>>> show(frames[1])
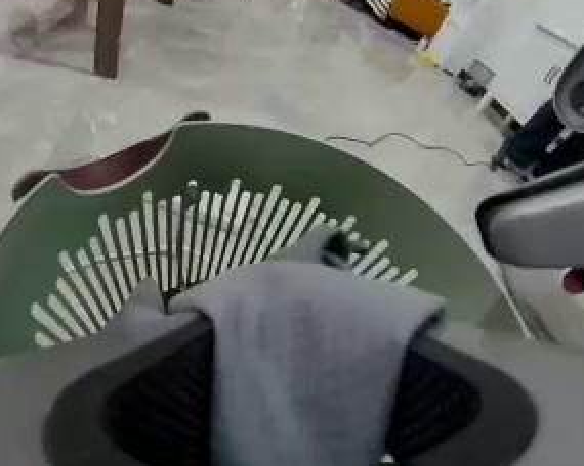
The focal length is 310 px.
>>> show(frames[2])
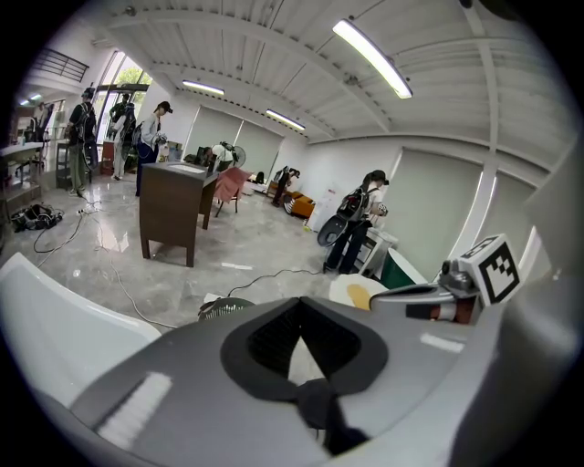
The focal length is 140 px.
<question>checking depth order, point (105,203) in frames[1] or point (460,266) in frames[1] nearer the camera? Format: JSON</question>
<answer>{"value": "point (105,203) in frames[1]"}</answer>
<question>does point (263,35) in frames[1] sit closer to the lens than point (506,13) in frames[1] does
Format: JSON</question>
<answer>{"value": true}</answer>
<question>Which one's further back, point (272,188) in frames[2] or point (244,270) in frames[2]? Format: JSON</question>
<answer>{"value": "point (272,188) in frames[2]"}</answer>
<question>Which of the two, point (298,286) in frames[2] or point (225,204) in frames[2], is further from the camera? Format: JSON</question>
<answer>{"value": "point (225,204) in frames[2]"}</answer>
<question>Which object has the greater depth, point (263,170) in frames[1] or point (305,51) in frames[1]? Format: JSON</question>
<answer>{"value": "point (305,51) in frames[1]"}</answer>
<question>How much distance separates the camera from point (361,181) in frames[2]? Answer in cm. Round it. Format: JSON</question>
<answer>{"value_cm": 279}</answer>
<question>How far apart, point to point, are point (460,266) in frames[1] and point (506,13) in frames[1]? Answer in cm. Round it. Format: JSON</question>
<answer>{"value_cm": 314}</answer>
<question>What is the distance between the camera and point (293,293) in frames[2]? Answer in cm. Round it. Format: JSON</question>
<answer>{"value_cm": 123}</answer>
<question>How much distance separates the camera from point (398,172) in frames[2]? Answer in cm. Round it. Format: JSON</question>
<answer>{"value_cm": 210}</answer>
